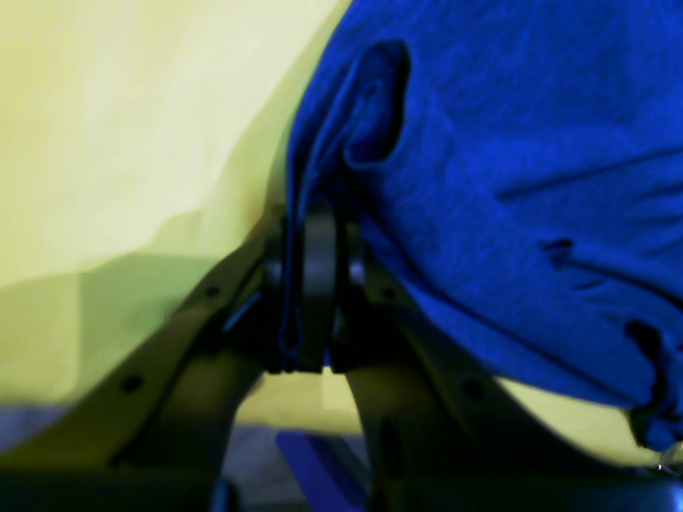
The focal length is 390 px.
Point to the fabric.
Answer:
(524, 177)

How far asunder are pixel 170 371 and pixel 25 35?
0.087 m

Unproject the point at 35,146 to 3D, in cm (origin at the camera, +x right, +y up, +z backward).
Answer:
(-7.7, 2.7, -9.0)

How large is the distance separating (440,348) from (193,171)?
8.4 centimetres

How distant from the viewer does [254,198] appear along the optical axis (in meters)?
0.121

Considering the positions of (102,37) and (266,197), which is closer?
(102,37)

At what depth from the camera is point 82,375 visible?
4.35 inches

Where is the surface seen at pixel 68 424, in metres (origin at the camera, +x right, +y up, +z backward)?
(-0.039, -0.024, -0.052)

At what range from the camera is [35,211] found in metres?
0.094

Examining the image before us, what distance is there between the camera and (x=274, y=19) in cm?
11.0

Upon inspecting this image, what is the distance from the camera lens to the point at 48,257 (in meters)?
0.098

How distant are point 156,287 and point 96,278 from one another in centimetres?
1.6

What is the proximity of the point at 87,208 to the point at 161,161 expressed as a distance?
0.92 inches

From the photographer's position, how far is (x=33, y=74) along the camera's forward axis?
0.086m

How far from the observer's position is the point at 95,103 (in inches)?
3.71

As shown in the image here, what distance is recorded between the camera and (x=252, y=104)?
0.114m
